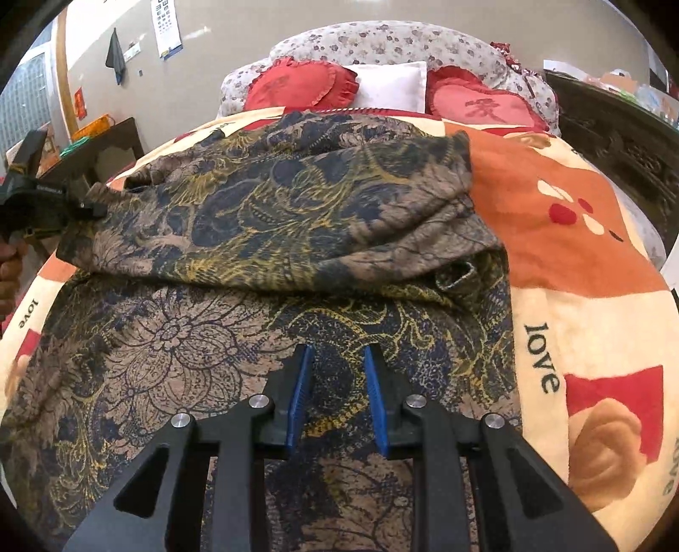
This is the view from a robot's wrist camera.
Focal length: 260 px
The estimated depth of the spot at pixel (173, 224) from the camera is 8.6 inches.
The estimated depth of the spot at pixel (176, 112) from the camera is 41.8 inches.
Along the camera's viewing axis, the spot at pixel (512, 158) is 9.0 inches out.
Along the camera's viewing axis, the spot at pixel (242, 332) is 5.3 inches out.
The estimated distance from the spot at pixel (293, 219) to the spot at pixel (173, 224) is 5.4 inches.
